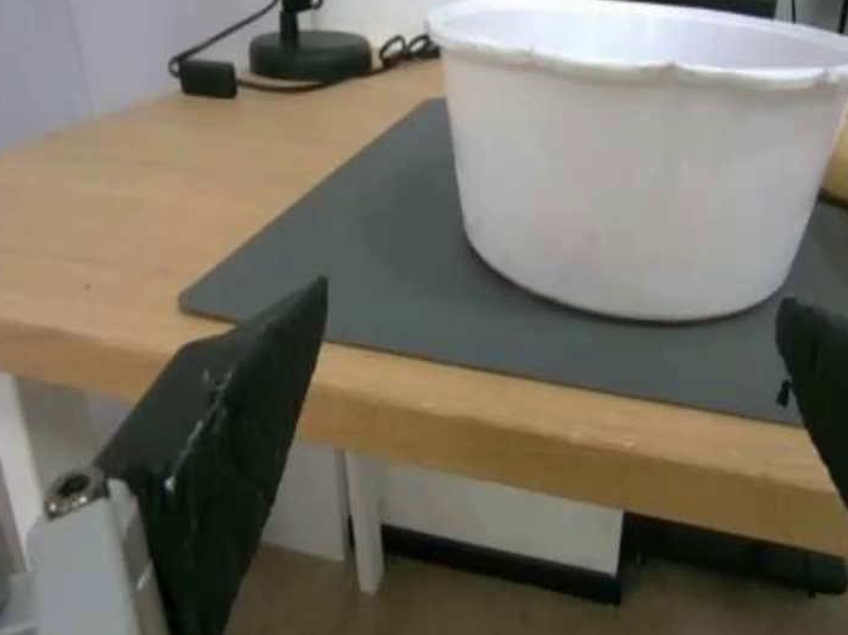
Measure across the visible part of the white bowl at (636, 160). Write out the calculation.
Physical size ≈ 17.7 cm
Edges: (453, 142), (821, 179)
Apparent size = √((821 - 453)² + (179 - 142)²) = 370 px
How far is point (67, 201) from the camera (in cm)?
38.1
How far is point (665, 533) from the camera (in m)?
1.25
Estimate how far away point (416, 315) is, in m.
0.28
